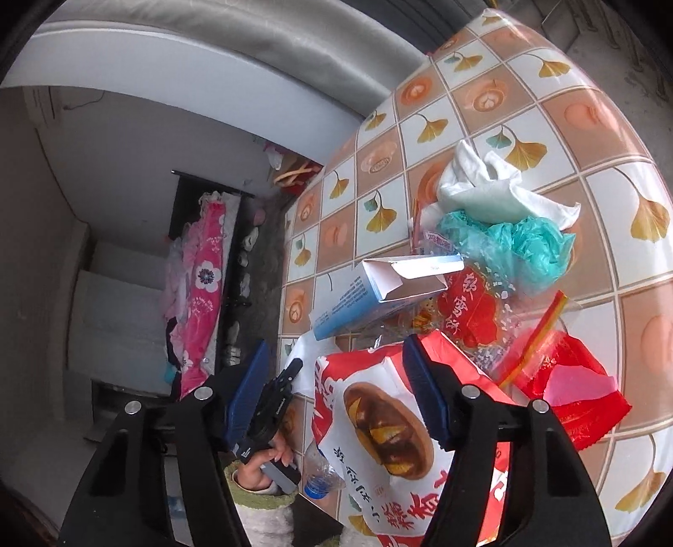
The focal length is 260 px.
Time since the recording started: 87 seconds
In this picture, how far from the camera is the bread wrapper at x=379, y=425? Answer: Approx. 12.6 cm.
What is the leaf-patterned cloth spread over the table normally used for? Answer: It is normally used to cover and protect a table.
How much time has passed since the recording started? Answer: 87 seconds have passed since the recording started.
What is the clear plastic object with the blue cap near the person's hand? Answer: Bottle
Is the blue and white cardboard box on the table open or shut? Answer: The blue and white box is open.
